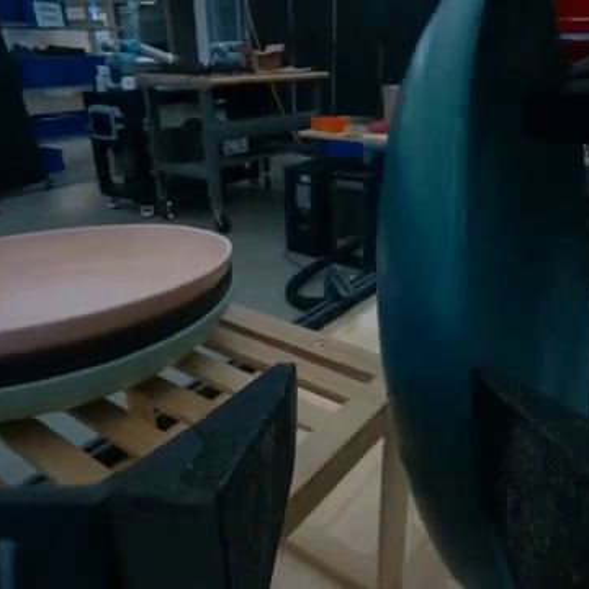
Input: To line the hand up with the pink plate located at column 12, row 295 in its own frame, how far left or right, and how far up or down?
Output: Left 19.3 cm, down 4.2 cm.
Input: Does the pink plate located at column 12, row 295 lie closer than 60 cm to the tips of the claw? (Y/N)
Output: Y.
